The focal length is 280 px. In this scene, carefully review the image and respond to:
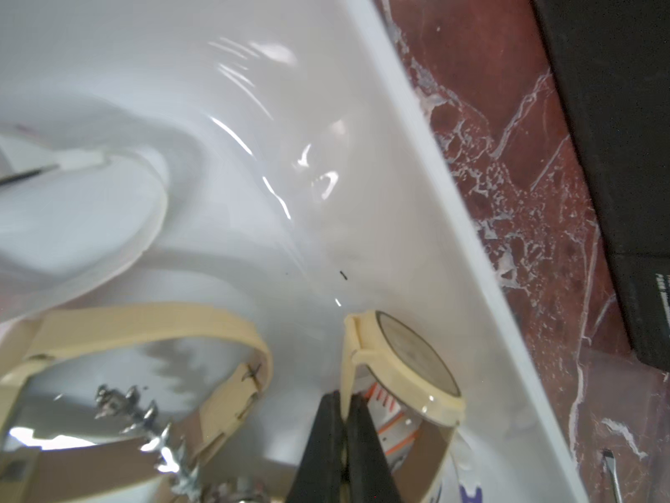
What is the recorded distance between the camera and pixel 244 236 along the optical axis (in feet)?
0.325

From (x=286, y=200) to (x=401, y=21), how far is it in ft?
0.333

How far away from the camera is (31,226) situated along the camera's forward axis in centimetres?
7.4

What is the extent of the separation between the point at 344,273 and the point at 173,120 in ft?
0.245

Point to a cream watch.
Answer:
[406, 353]

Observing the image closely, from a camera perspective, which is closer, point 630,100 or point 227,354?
point 227,354

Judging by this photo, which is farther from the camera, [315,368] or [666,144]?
[666,144]

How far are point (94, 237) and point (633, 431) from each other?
1.472 ft

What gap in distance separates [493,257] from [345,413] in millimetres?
133

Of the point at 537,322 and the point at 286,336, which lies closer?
the point at 286,336

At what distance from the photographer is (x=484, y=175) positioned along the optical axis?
0.529 feet

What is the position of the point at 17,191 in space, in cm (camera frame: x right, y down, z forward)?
(-7.9, -1.4, 7.2)

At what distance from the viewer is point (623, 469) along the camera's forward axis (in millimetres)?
272

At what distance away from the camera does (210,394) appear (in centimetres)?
9.5

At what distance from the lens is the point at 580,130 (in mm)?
189

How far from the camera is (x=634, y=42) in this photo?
14.5 cm

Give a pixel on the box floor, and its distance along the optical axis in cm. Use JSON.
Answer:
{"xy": [239, 222], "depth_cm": 9.8}

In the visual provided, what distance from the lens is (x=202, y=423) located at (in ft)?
0.288

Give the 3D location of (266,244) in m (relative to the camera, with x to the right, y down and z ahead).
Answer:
(-0.025, -0.002, 0.102)
